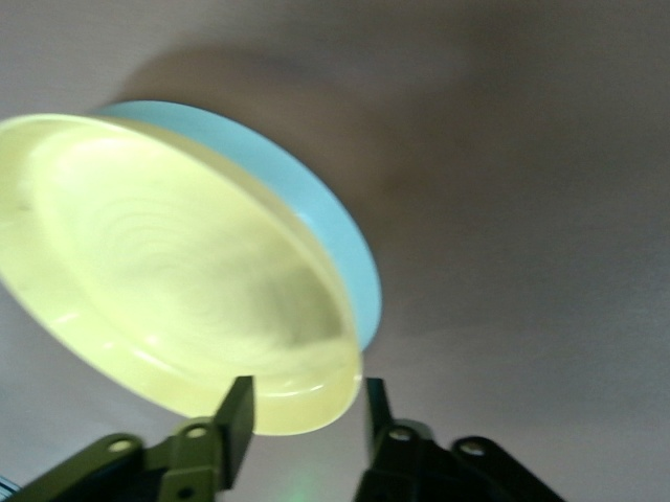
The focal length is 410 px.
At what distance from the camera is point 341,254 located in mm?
169

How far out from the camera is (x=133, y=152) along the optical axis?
16.1 centimetres

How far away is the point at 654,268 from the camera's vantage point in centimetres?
14.2

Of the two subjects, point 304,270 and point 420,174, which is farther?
point 304,270

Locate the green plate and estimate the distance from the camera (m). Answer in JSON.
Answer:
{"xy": [168, 251], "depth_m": 0.192}

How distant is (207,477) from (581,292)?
0.14 meters

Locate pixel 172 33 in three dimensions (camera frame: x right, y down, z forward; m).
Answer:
(-0.059, -0.079, 0.144)

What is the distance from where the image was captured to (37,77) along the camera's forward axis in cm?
17.5

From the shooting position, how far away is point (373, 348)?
217 mm

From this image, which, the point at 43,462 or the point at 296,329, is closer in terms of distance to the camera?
the point at 296,329

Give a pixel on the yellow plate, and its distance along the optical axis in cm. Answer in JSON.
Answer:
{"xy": [177, 272], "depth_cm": 20.0}

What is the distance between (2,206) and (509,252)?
0.23 metres

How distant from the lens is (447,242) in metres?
0.16

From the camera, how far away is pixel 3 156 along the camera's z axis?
0.547 ft

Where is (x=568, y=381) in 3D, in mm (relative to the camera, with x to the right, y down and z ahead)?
(108, 60, 187)

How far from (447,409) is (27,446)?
0.61 meters

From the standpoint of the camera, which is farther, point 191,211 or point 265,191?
point 191,211

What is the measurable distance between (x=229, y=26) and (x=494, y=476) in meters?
0.15

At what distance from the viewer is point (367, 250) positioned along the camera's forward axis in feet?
0.57
